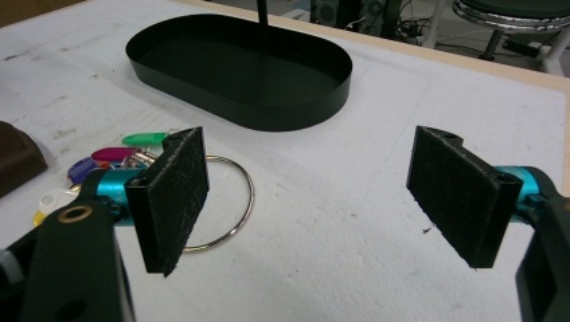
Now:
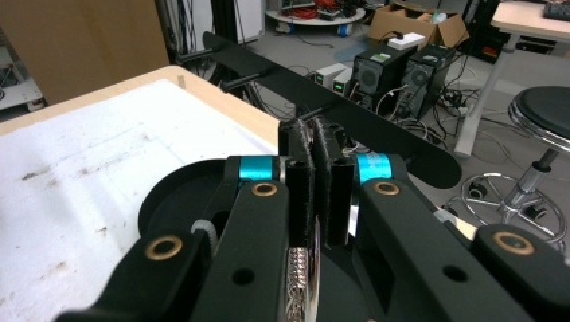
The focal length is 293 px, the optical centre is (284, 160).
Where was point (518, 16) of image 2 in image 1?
out of view
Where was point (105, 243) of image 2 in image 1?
[99, 82]
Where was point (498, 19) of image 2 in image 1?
out of view
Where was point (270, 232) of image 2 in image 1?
on the gripper
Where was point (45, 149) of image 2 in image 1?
[19, 41]
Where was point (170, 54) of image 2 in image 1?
hidden
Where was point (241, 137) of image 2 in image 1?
hidden
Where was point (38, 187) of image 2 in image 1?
[22, 62]
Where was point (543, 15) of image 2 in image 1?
out of view
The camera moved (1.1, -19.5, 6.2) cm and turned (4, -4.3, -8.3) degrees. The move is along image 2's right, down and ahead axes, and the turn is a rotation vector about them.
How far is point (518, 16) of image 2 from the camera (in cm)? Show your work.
In image 1: out of view, so can't triangulate
Depth by eye: about 100.6 cm
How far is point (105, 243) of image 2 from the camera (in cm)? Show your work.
In image 1: (99, 82)
Lens distortion: small
Corrected for the turn = (99, 82) rotated by (-4, 4.3, 8.3) degrees = (142, 84)
Disparity in y = 84 - 243 = -159 px
Pixels from centre = 84 - 160 = -76 px
Depth = (focal length * move down - pixels from centre * move ahead) / disparity = (293 * (-19.5) - (-76) * 6.2) / (-159) = (-5713.5 - (-471.2)) / (-159) = -5242.3 / (-159) = 33.0 cm
